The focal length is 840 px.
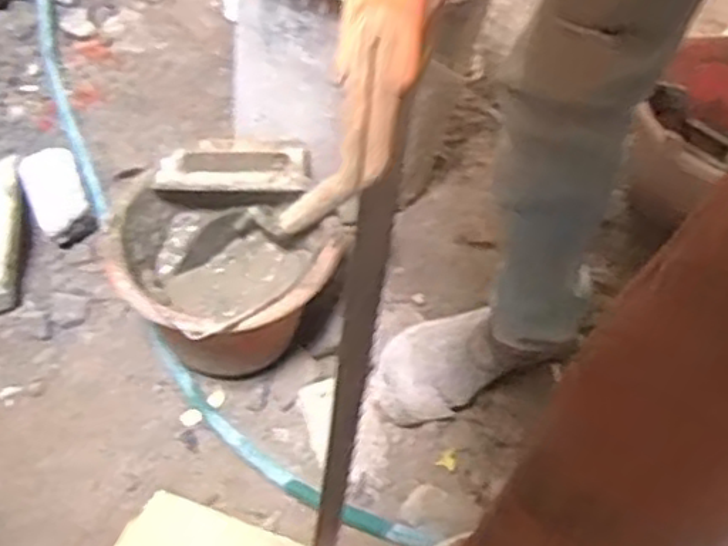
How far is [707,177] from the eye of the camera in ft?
3.27

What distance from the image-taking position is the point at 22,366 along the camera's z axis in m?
0.98

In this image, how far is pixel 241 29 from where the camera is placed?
3.167 feet

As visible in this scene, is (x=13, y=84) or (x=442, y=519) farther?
(x=13, y=84)

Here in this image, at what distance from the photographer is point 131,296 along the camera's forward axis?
2.711 feet

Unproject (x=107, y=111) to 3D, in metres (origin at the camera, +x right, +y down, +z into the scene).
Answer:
(-0.376, -0.236, 1.207)

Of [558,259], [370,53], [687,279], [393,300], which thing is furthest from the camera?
[393,300]

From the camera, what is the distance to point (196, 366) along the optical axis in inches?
38.05

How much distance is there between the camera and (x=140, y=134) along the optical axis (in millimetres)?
1173

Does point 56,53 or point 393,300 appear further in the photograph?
point 56,53

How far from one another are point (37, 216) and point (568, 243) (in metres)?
0.64

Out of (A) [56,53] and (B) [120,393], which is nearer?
(B) [120,393]

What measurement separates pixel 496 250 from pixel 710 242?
0.89 meters

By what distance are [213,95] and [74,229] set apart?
304 millimetres

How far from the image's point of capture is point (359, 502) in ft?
3.00

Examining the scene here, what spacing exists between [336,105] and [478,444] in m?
0.41

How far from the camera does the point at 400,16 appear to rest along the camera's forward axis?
283 millimetres

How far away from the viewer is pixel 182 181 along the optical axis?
92.7 cm

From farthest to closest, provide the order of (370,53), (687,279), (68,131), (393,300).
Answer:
1. (68,131)
2. (393,300)
3. (370,53)
4. (687,279)

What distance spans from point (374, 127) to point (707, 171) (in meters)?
0.79

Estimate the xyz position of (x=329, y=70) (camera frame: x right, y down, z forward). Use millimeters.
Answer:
(-38, -208, 878)

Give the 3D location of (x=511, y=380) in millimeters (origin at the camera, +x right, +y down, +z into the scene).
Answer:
(166, 124, 989)

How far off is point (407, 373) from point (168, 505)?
1.489 feet
